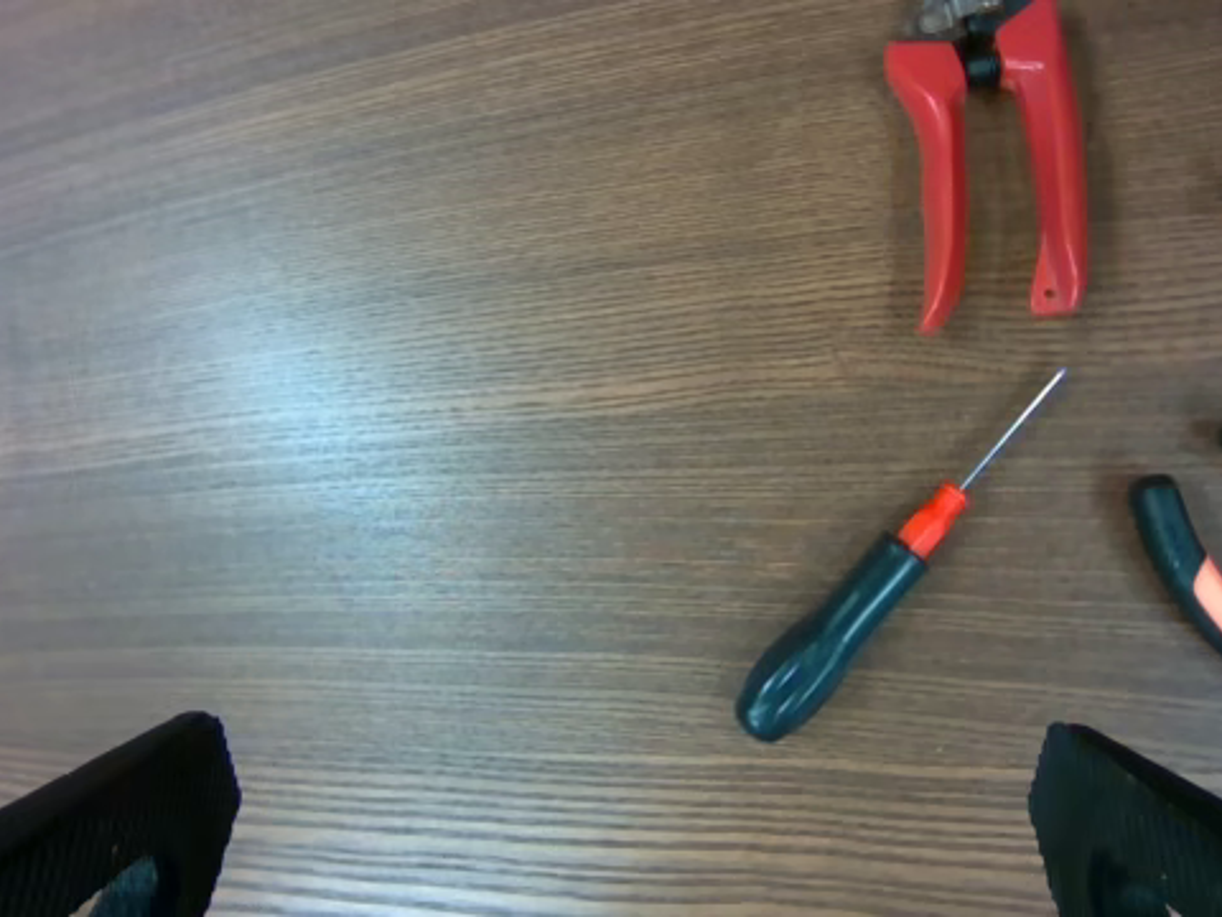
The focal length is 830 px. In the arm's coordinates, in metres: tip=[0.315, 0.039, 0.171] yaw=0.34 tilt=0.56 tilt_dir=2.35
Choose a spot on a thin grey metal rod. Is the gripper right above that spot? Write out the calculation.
Thin grey metal rod: at (1060, 373)
Going straight down, the gripper lands at: (774, 601)
Offset right in the picture: about 0.087 m
Offset up in the picture: about 0.072 m
Picture right, in the arm's axes = (cos(yaw), sin(yaw)) = (cos(0.34), sin(0.34)) = (0.943, 0.333)
Picture up, in the arm's axes = (-sin(yaw), cos(yaw)) = (-0.333, 0.943)
Move = offset right * picture right + offset up * picture up = 0.087 * (0.943, 0.333) + 0.072 * (-0.333, 0.943) = (0.058, 0.097) m
Target = tip + move = (0.315, 0.039) + (0.058, 0.097) = (0.373, 0.136) m
Length of the move = sqrt(0.058^2 + 0.097^2) = 0.113 m
Lined up (within 0.02 m)? 0.113 >= 0.02, so no
